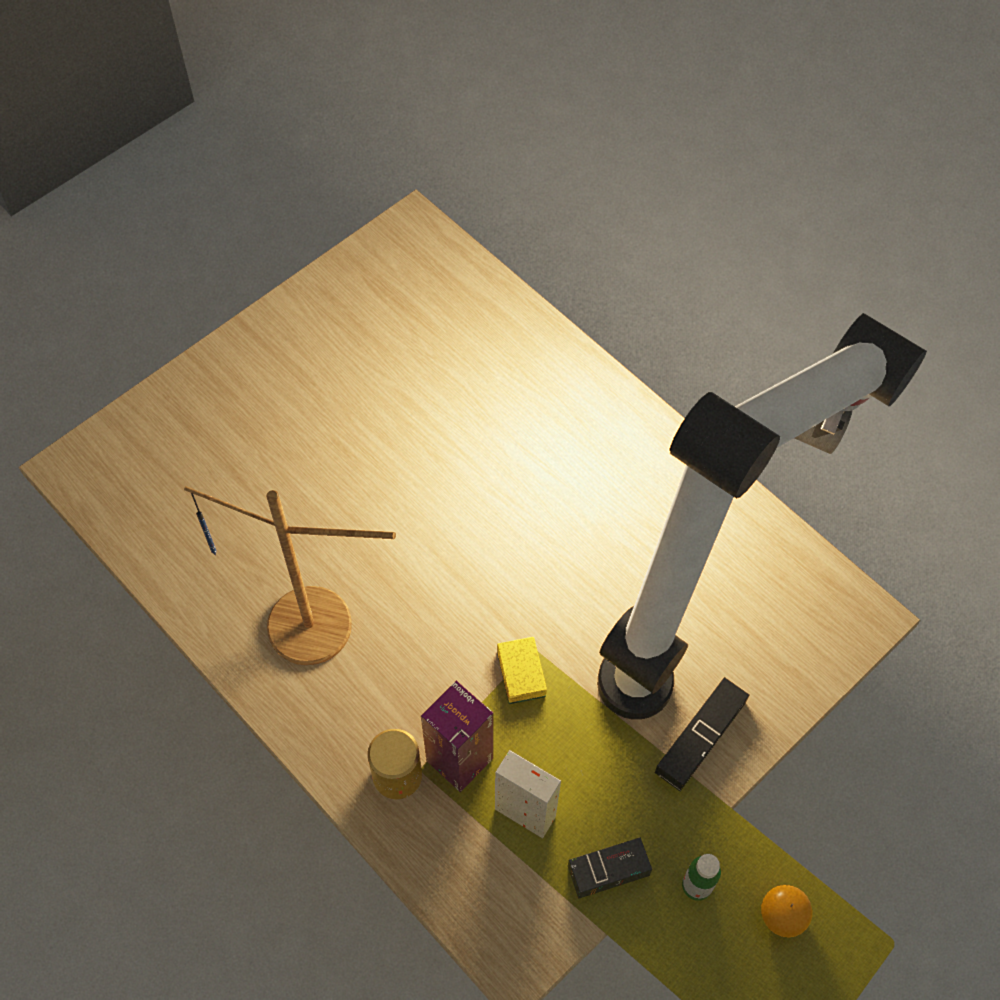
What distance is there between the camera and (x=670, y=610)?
1.868m

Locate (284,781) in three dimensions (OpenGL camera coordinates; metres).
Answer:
(-0.422, -0.551, -2.712)

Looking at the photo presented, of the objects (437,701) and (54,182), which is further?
(54,182)

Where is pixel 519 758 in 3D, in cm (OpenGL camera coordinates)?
(2.7, -35.4, -190.0)

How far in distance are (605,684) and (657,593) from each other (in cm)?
30.6

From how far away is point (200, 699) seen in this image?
2.792 m

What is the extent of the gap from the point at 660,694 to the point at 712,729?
0.305 ft

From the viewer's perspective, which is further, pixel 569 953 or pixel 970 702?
pixel 970 702

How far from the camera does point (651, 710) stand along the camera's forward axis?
82.30 inches

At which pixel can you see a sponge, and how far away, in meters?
(521, 670), 2.122 meters

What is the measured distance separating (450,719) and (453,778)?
16.3 cm

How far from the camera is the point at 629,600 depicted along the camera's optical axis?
221.2 cm

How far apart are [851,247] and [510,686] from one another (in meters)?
1.745

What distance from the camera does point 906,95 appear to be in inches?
141.44

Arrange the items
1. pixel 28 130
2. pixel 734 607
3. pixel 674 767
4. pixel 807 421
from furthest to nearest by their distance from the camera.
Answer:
pixel 28 130, pixel 734 607, pixel 674 767, pixel 807 421

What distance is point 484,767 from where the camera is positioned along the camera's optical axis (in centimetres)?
207.8

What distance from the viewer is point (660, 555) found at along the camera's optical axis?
1.799 m

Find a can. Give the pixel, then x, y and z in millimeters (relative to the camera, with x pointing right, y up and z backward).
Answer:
(395, 763), at (-148, -374, -1968)

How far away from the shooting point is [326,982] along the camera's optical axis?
2533mm
